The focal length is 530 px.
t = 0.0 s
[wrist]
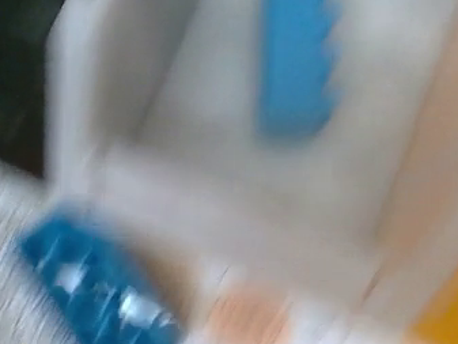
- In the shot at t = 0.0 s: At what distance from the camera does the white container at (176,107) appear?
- The camera sees the white container at (176,107) at a depth of 8.3 inches.
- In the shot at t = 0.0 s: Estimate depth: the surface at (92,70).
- Judging by eye, the surface at (92,70) is 5.6 inches from the camera.
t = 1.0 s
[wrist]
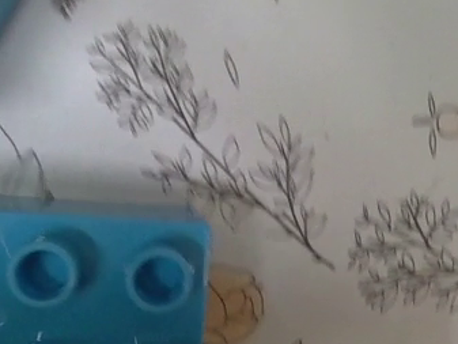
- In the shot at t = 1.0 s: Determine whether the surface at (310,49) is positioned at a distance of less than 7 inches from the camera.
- Yep
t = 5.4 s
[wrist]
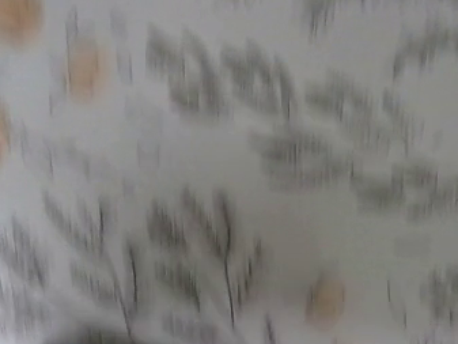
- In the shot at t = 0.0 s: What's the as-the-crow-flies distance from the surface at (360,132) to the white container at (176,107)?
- A straight line from the surface at (360,132) to the white container at (176,107) would be 2.9 inches long.
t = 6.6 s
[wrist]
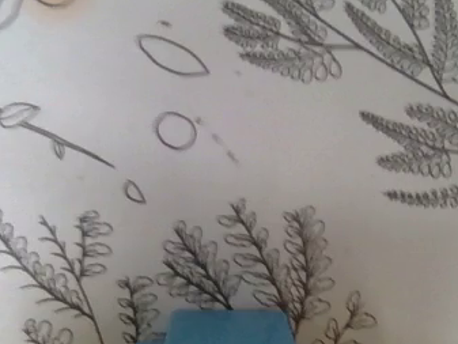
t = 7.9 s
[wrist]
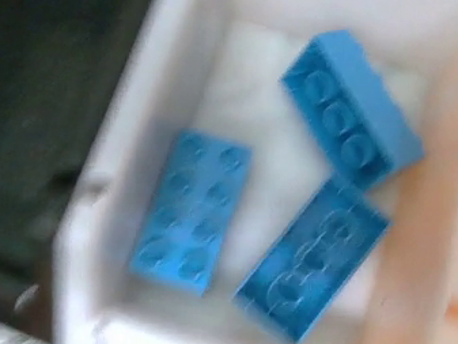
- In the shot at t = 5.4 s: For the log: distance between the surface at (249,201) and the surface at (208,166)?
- The vector from the surface at (249,201) to the surface at (208,166) has a length of 0.6 inches.
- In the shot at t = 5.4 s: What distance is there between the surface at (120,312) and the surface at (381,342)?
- The surface at (120,312) and the surface at (381,342) are 3.2 inches apart.
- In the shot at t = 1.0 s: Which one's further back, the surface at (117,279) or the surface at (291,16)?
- Comparing how far the surface at (117,279) and the surface at (291,16) are from the camera, the farther is the surface at (291,16).
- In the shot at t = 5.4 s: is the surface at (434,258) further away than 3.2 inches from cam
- Yep
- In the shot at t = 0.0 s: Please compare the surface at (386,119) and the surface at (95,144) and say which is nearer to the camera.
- Between the surface at (386,119) and the surface at (95,144), the one that comes first in depth is the surface at (95,144).
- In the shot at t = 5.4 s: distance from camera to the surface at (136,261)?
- Measured from the camera, the surface at (136,261) is 6.1 inches away.
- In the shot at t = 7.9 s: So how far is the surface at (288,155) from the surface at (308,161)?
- Taking depth into account, the surface at (288,155) and the surface at (308,161) are 0.4 inches apart.
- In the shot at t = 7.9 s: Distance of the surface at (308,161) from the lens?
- From the lens, the surface at (308,161) is about 9.6 inches away.
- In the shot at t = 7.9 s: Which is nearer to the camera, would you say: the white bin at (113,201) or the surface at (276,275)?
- For the white bin at (113,201) versus the surface at (276,275), closer to the camera is the white bin at (113,201).
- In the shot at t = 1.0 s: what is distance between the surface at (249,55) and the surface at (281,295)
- A straight line from the surface at (249,55) to the surface at (281,295) would be 1.8 inches long.
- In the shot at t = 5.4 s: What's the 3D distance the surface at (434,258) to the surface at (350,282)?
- The actual distance between the surface at (434,258) and the surface at (350,282) is close to 1.1 inches.
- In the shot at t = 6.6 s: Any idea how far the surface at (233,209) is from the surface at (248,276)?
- The surface at (233,209) and the surface at (248,276) are 0.5 inches apart.
